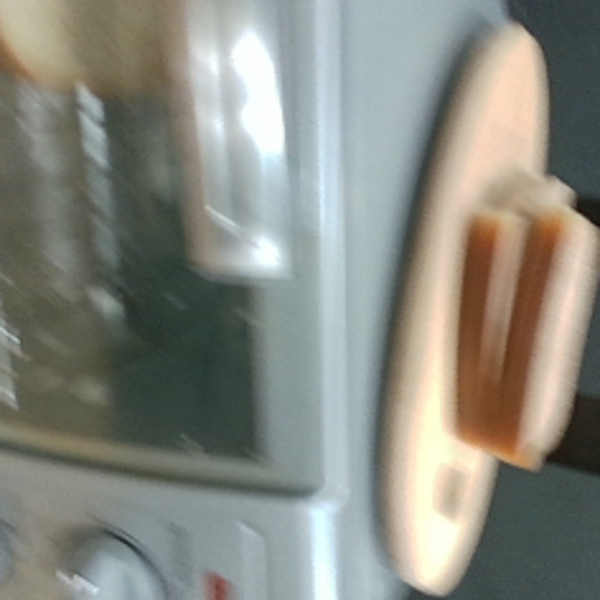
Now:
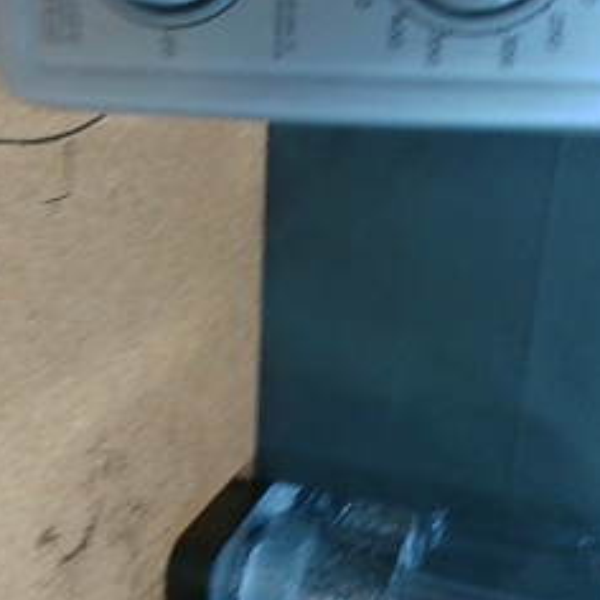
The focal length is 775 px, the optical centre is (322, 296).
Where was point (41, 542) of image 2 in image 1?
out of view
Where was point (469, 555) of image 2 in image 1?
out of view
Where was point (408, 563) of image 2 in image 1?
out of view
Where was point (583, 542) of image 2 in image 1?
out of view
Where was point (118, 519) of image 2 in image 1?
out of view
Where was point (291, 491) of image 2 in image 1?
out of view
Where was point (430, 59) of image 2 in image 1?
out of view
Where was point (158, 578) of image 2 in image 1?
out of view
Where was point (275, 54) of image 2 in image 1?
out of view
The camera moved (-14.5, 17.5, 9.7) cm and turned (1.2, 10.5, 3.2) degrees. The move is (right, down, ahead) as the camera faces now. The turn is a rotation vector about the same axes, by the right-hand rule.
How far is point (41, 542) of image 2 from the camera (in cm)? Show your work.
In image 1: out of view, so can't triangulate
Estimated depth ≈ 34.3 cm
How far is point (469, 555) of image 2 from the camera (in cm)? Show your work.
In image 1: out of view, so can't triangulate
Estimated depth ≈ 54.4 cm
